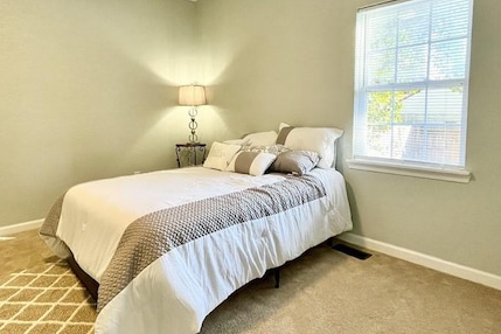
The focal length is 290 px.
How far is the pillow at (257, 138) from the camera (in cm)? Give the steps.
Endpoints: (241, 141), (277, 137)
Real size ≈ 38.9 cm
Size in the image = √((277 − 241)² + (141 − 137)²) = 36 px
Depth = focal length × real size / size in the image = 290 × 38.9 / 36 = 313.4 cm
